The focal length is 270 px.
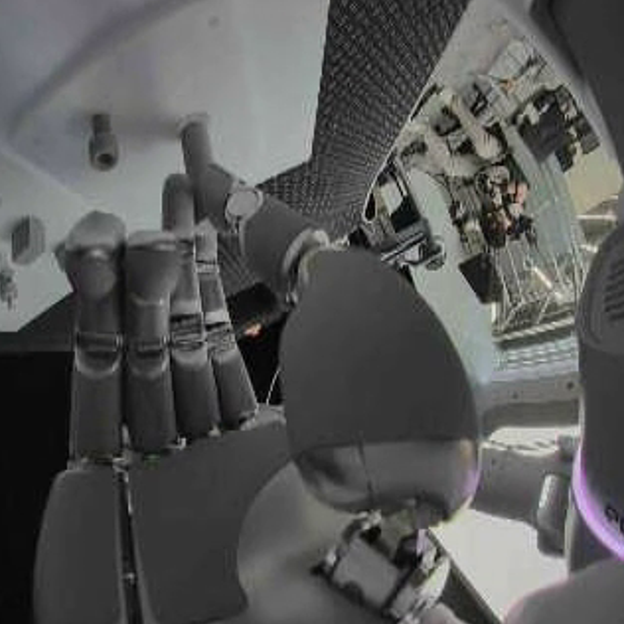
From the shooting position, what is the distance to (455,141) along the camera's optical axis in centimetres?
220.1

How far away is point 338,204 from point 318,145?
18.3 centimetres

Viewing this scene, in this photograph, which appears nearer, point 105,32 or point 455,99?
point 105,32

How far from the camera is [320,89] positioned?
0.518ft

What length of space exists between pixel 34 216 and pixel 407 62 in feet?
0.91

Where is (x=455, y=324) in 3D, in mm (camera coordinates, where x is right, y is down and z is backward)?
(1737, 157, -3028)

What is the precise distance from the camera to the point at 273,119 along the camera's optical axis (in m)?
0.15

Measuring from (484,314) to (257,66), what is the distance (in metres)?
3.36

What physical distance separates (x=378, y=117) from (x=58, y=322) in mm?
433

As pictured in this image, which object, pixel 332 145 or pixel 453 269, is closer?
pixel 332 145

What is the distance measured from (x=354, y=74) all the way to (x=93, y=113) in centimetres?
16.5

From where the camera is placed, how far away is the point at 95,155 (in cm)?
7.5

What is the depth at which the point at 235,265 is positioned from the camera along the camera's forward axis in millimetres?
413

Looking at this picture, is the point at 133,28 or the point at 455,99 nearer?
the point at 133,28

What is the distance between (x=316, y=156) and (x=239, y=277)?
0.29 metres

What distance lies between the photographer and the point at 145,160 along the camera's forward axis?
0.398 ft

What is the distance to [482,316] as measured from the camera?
2.80m

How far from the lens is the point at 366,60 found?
0.487 feet

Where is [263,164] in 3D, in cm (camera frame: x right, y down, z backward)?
(-3.7, -9.6, -19.9)

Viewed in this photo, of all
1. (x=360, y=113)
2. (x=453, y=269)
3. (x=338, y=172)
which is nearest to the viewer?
(x=360, y=113)

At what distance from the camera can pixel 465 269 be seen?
2696 millimetres

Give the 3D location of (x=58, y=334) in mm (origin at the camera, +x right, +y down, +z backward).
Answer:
(-368, 41, -274)

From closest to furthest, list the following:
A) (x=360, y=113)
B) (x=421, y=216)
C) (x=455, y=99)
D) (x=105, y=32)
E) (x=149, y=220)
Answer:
(x=105, y=32) < (x=149, y=220) < (x=360, y=113) < (x=421, y=216) < (x=455, y=99)
